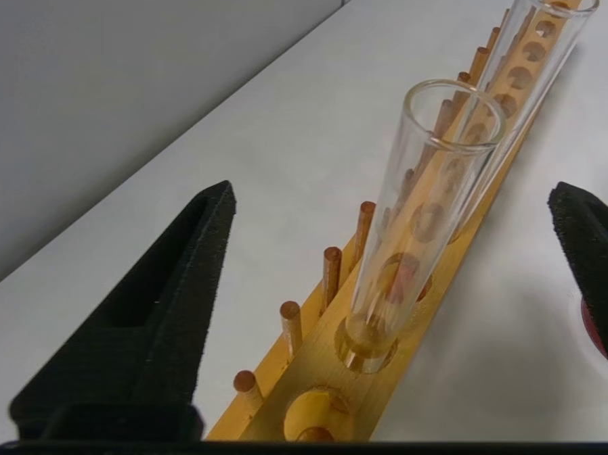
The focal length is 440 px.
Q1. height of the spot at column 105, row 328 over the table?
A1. It's 16.0 centimeters up.

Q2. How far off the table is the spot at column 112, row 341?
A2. Its height is 16.2 centimeters.

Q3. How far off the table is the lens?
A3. The camera is at 23.6 centimeters.

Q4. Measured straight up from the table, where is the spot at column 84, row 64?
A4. Its height is 8.1 centimeters.

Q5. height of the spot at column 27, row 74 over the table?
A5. Its height is 9.1 centimeters.

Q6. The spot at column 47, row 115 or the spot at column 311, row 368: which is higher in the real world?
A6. The spot at column 311, row 368 is higher.

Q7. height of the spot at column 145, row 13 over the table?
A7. It's 8.8 centimeters up.

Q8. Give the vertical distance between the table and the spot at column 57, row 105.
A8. It's 6.8 centimeters up.

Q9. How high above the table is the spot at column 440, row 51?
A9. It's 0.0 centimeters up.

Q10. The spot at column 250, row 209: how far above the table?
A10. Its height is 0.0 centimeters.

